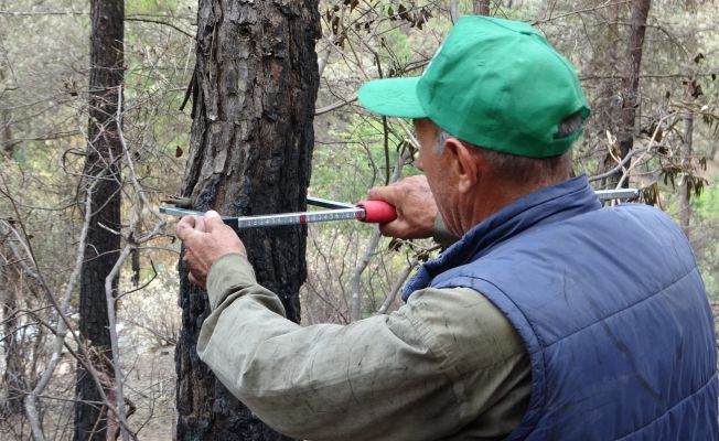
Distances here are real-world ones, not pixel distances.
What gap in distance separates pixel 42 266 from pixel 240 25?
8.85 meters

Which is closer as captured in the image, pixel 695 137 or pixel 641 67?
pixel 641 67

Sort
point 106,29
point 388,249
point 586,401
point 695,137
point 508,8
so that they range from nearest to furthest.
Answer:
point 586,401
point 388,249
point 106,29
point 508,8
point 695,137

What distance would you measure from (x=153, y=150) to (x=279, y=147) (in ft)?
18.9

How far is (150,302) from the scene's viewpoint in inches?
549

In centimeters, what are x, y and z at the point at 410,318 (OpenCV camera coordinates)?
(9, 17, 148)

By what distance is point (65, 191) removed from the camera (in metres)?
11.0

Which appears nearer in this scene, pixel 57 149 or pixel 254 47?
pixel 254 47

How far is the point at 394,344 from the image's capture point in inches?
57.9

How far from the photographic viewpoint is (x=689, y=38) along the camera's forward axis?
1379 centimetres

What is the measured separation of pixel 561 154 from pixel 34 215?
36.8 feet

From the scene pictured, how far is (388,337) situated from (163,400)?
376 inches

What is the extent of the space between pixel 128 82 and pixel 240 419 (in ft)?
33.2

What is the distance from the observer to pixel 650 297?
62.4 inches

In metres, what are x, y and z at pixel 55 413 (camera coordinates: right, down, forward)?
(-3.43, 2.18, 9.80)

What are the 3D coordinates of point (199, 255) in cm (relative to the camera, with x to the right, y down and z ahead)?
(-37, 8, 202)

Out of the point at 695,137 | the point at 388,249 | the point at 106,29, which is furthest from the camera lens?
the point at 695,137

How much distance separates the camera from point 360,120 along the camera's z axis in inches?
444

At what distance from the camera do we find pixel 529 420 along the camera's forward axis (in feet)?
4.72

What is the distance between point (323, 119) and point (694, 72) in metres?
6.22

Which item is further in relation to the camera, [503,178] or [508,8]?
[508,8]

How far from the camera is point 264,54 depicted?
2.82 m

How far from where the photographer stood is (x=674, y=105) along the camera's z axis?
6.48 meters
